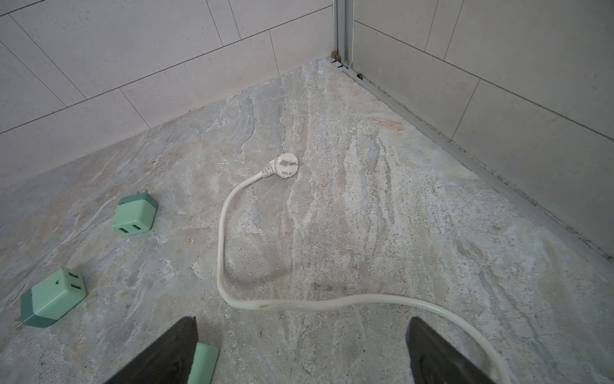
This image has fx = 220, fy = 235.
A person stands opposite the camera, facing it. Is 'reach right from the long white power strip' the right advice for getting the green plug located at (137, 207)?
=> yes
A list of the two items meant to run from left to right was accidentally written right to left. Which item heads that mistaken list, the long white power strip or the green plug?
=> the long white power strip
